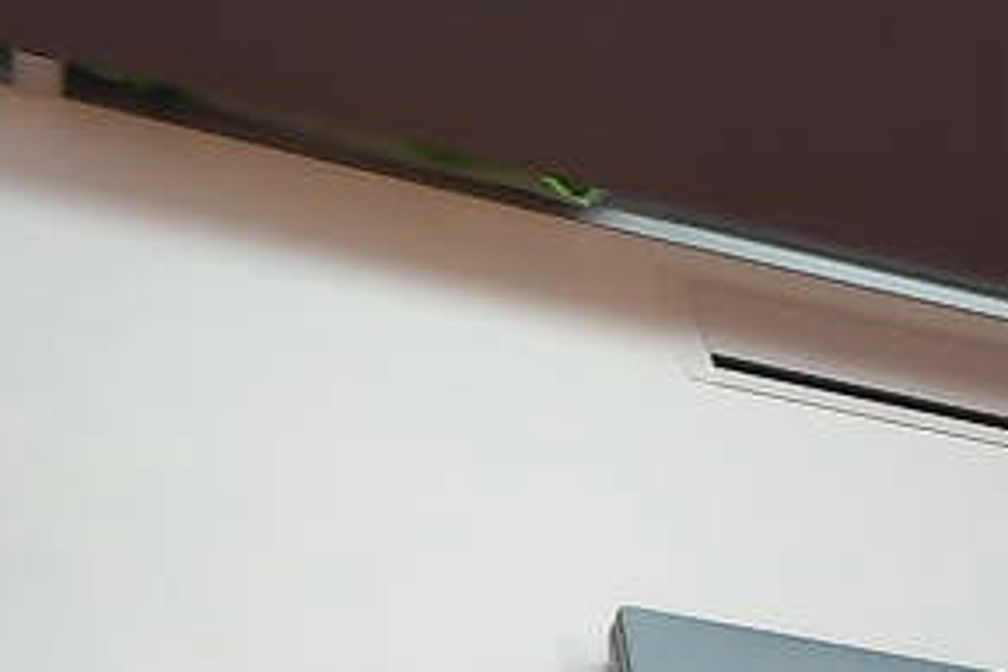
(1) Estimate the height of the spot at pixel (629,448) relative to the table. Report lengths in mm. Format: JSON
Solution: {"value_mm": 0}
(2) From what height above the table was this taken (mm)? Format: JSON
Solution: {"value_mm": 289}
